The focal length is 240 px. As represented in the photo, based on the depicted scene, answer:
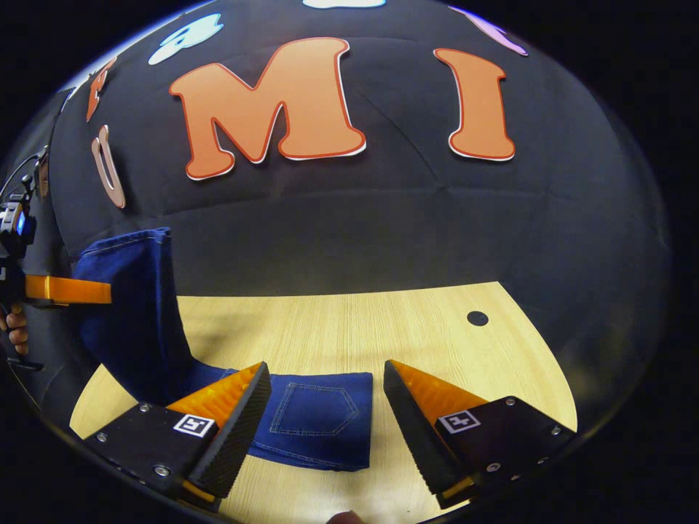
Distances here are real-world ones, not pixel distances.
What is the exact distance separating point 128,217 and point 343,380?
0.742 meters

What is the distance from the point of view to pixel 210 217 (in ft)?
1.457

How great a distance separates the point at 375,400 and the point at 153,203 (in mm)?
690

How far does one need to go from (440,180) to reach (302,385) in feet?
1.593

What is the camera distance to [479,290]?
1.853 ft

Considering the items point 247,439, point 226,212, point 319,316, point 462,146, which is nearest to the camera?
point 247,439

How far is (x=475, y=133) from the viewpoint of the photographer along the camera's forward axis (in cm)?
32.0

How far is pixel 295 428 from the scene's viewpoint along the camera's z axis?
260 mm

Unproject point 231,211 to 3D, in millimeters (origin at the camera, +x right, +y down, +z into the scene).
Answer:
(-245, -124, 438)

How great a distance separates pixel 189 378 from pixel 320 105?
2.057 feet

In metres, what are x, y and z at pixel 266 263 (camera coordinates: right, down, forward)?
(-0.198, 0.002, 0.535)

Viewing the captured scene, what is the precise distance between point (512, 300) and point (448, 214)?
1.092ft

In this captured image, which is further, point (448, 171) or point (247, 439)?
point (448, 171)

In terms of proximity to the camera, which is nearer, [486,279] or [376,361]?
[376,361]

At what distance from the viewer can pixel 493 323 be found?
1.506ft

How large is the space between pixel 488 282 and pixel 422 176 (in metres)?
0.401

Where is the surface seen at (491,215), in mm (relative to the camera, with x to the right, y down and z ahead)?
(312, -114, 434)

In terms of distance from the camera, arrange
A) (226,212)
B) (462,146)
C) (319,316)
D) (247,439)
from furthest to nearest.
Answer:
(319,316) > (226,212) > (462,146) > (247,439)

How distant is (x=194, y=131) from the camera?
0.306 m

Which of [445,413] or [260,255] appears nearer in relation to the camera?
[445,413]

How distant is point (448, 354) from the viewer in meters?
0.409

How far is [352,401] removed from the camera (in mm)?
311

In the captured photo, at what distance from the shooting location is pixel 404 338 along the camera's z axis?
1.545 ft
